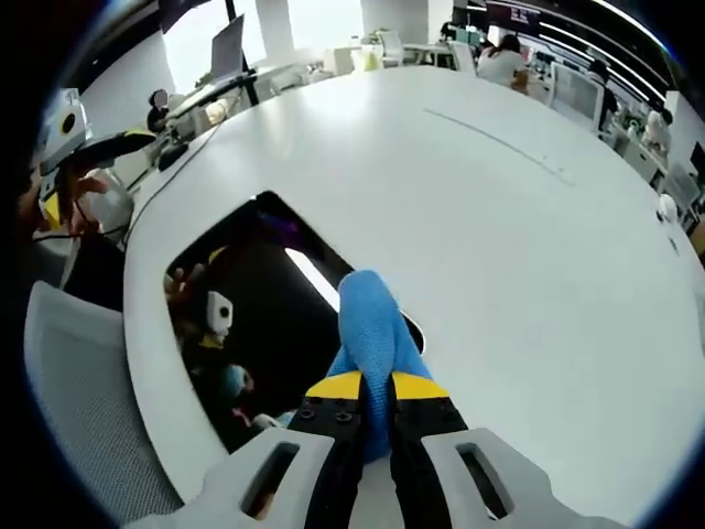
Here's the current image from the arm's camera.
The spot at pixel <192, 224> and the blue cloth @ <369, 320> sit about 10 in from each other.
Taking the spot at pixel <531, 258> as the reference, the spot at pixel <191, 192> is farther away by 4 in.
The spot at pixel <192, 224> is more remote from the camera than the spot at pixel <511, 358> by 4 in.
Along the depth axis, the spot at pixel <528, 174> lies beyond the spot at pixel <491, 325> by 4 in.
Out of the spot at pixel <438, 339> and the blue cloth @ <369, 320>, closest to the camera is the blue cloth @ <369, 320>.
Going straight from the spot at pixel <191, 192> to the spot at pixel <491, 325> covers 16 in.
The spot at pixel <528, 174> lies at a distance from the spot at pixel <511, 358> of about 10 in.
